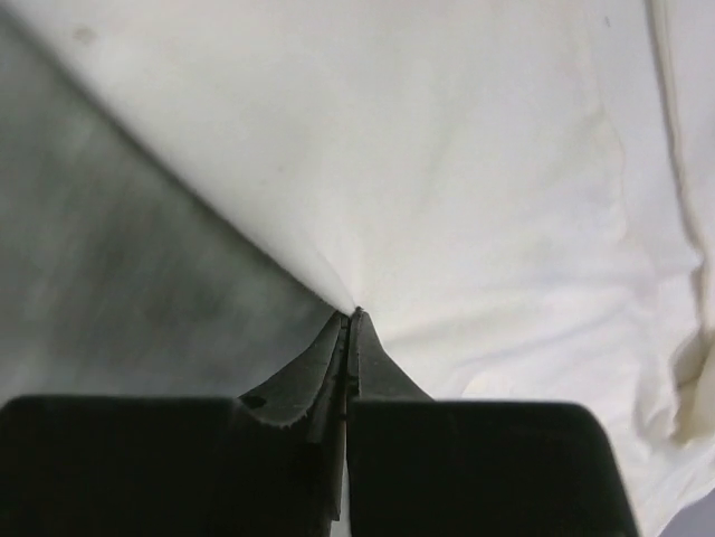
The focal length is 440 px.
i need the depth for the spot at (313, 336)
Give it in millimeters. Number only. 163
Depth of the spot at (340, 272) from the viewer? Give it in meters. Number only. 0.156
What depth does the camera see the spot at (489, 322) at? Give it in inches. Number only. 7.8
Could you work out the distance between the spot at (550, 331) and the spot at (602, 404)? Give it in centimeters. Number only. 9.9
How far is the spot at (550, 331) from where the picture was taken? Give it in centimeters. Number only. 22.4
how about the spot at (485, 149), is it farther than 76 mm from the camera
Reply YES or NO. YES
